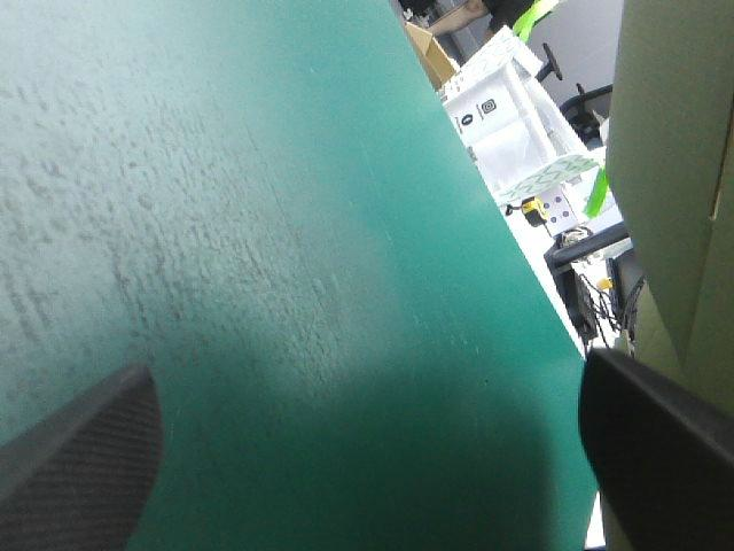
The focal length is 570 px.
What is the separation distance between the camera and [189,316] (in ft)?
1.009

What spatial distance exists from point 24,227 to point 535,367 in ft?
1.794

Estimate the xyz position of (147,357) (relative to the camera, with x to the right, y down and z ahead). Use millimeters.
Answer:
(-104, 54, 277)

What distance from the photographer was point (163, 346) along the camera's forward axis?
0.286 m

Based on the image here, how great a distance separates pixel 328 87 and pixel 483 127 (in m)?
0.387

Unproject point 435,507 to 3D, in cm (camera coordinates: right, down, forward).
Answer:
(5.0, 18.0, 39.3)

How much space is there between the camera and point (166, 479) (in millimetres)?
256

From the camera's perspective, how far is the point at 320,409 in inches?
13.84

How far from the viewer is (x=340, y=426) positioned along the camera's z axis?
35.7cm

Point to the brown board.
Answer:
[677, 171]

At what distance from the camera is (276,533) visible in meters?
0.287

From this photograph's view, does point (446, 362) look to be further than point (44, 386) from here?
Yes

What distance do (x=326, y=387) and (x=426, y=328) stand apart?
6.18 inches

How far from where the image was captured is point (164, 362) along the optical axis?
0.282m

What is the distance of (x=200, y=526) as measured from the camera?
0.846ft

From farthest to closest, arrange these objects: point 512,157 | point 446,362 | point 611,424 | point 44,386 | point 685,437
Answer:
1. point 512,157
2. point 446,362
3. point 44,386
4. point 611,424
5. point 685,437

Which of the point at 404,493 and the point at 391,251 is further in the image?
the point at 391,251

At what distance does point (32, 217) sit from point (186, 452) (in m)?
0.131
